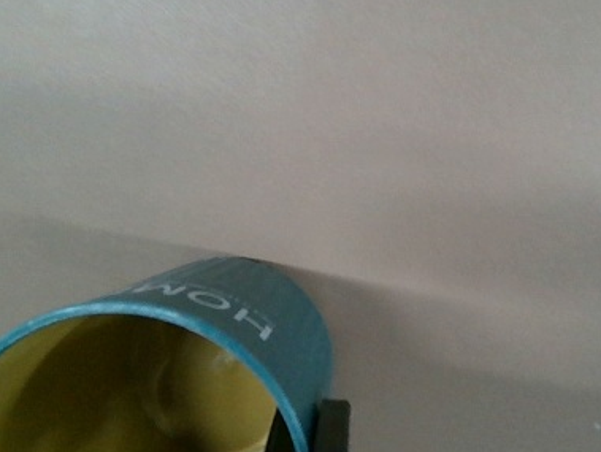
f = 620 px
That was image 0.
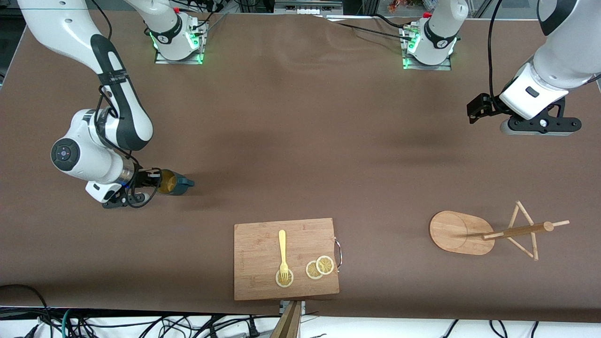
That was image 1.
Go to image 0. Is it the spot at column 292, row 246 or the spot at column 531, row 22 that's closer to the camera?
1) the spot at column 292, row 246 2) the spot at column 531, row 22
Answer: 2)
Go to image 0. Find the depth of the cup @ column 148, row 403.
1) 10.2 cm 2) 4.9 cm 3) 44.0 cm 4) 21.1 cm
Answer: 4)
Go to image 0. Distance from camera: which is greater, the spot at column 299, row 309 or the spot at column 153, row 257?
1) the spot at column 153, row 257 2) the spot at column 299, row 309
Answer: 1)
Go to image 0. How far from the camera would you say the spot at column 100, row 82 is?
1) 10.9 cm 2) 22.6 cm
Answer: 2)
